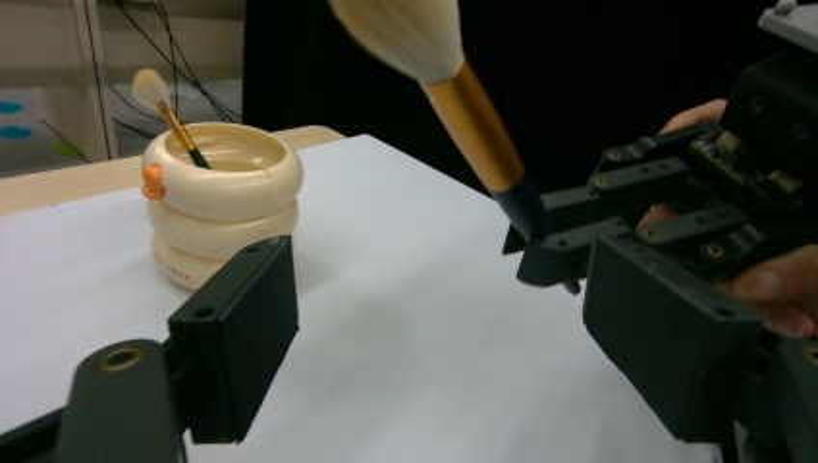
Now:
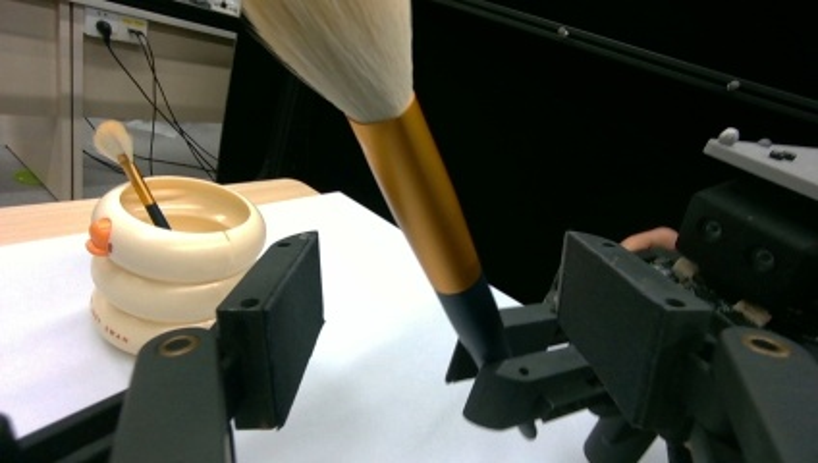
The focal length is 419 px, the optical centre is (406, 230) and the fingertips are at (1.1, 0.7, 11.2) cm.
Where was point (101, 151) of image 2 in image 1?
[140, 101]
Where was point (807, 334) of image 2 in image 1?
out of view
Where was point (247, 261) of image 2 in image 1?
[288, 199]
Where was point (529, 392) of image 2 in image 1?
[568, 259]
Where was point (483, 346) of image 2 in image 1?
[530, 225]
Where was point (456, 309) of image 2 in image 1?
[507, 202]
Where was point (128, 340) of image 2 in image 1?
[189, 277]
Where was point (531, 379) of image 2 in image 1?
[568, 248]
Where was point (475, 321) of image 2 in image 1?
[523, 208]
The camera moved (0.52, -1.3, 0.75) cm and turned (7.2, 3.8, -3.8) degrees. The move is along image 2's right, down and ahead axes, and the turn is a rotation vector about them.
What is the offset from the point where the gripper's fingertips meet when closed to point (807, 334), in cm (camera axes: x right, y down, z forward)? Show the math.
Match in image 1: out of view, so can't triangulate
Depth ≈ 14.2 cm
Right of the camera = (x - centre x) × depth / focal length = (807 - 406) × 14.2 / 419 = 13.6 cm
Down from the camera = (y - centre y) × depth / focal length = (334 - 230) × 14.2 / 419 = 3.5 cm
Offset = (right, down, depth) - fingertips = (13.6, 3.5, 14.2) - (1.1, 0.7, 11.2) = (12.5, 2.8, 3.0) cm
If I closed now, would that point be between the fingertips? no
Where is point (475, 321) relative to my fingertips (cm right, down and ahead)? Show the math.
Match in image 1: (523, 208)
Lens distortion: small
Without the rotation = (523, 208) rotated by (-7.2, -3.8, 3.8) degrees = (493, 267)
Shift in y = 267 - 321 = -54 px
Pixels from centre = 267 - 230 = 37 px
Depth = (focal length × move down - pixels from centre × move ahead) / shift = (419 × (-1.3) - 37 × 0.75) / (-54) = (-544.7 - 27.75) / (-54) = -572.45 / (-54) = 10.6 cm
Right of the camera = (x - centre x) × depth / focal length = (475 - 406) × 10.6 / 419 = 1.7 cm
Down from the camera = (y - centre y) × depth / focal length = (321 - 230) × 10.6 / 419 = 2.3 cm
Offset = (right, down, depth) - fingertips = (1.7, 2.3, 10.6) - (1.1, 0.7, 11.2) = (0.6, 1.6, -0.6) cm
If I closed now, would that point be between the fingertips? maybe
